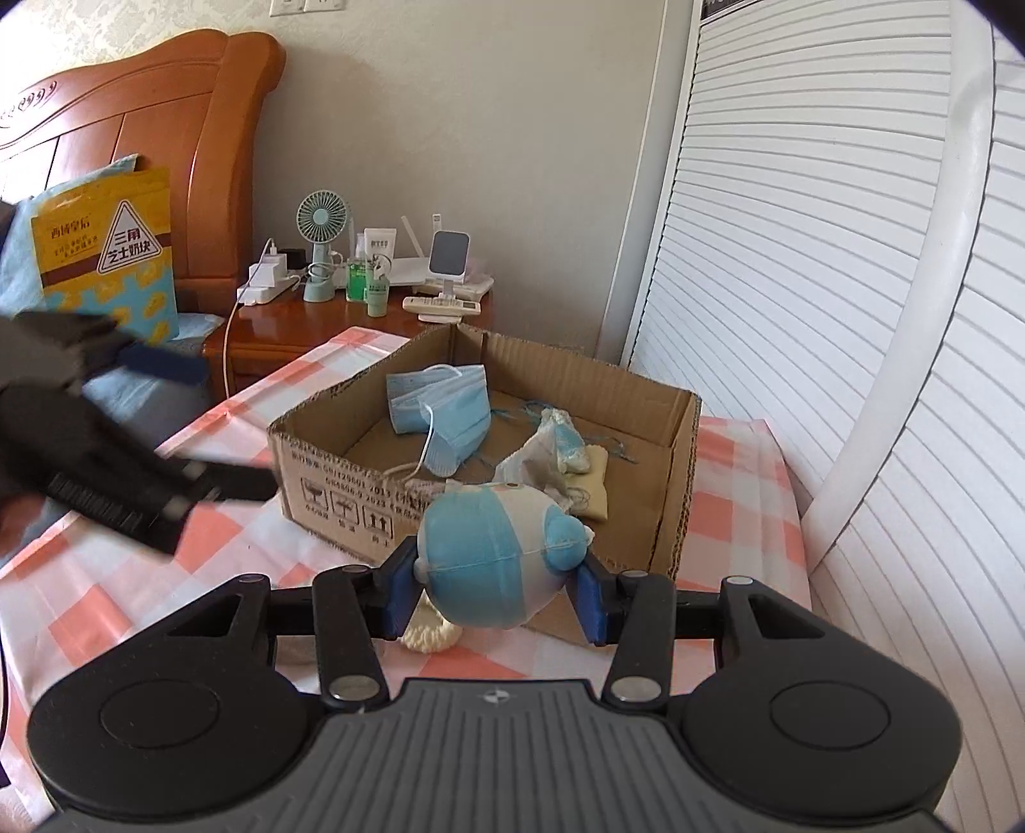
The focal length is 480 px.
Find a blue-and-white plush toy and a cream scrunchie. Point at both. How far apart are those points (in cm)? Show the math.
Blue-and-white plush toy: pixel (500, 548), depth ≈ 12.6 cm
Cream scrunchie: pixel (428, 632), depth ≈ 24.5 cm
Difference across the image ≈ 8.6 cm
Depth difference = 24.5 - 12.6 = 11.9 cm
Total distance = √(difference across the image² + depth difference²) = √(8.6² + 11.9²) = 14.7 cm
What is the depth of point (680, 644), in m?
0.259
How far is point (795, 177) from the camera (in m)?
0.442
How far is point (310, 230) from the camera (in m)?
0.759
